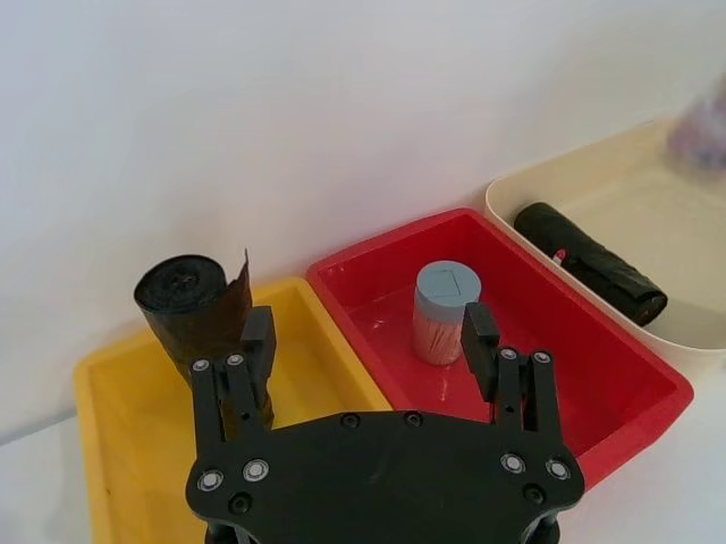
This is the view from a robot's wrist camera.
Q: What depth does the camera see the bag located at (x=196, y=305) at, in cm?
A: approx. 23 cm
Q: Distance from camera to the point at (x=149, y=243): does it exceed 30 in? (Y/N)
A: N
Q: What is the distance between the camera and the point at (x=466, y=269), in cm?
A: approx. 36 cm
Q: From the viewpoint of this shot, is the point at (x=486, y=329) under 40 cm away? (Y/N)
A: Y
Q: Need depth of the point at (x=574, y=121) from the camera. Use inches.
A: approx. 19 in
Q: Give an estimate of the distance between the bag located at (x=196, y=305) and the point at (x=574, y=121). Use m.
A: approx. 0.43 m
